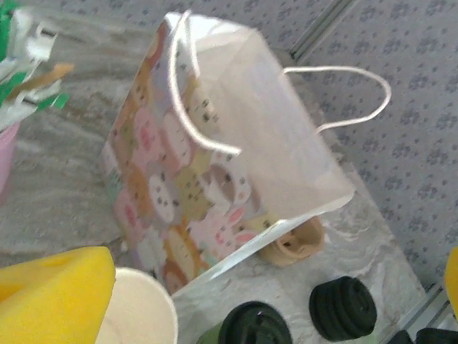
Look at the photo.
Should a hand pushing the glossy pink cup at 7,137 toward the gripper rest on its left side, camera's view?
A) yes
B) no
Answer: A)
Suppose the bag handle at 206,143 stays put and the glossy pink cup at 7,137 is blown away from it. Would the glossy pink cup at 7,137 drift to the right in the photo?
A) yes
B) no
Answer: B)
